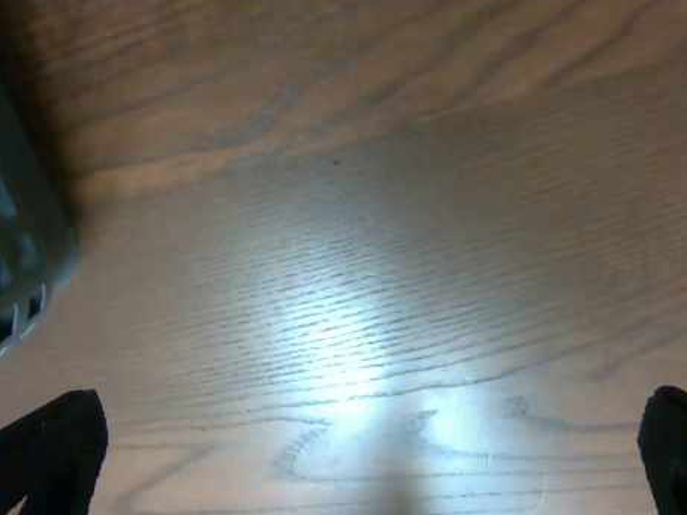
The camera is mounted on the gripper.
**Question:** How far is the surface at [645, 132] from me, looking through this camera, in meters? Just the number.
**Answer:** 0.239

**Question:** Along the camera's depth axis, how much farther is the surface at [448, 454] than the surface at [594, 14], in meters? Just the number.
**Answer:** 0.104

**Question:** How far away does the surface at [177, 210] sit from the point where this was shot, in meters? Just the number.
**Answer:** 0.296

